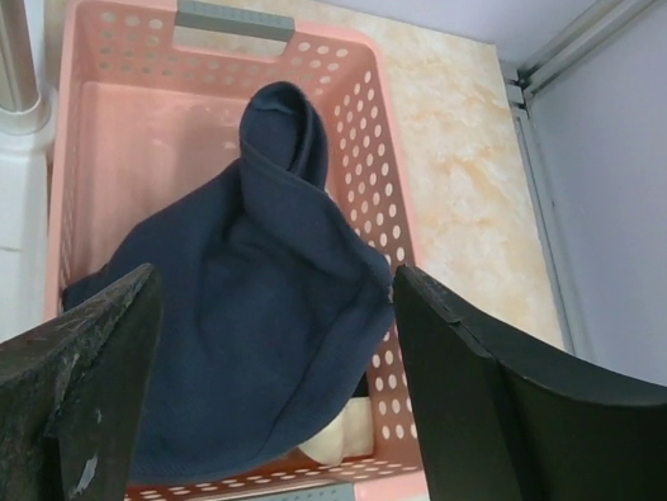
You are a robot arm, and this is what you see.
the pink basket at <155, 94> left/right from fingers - Left by 100 millimeters
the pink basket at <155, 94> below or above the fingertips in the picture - Above
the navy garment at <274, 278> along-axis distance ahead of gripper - 84 millimeters
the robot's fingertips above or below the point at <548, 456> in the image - Above
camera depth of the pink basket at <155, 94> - 408 millimeters
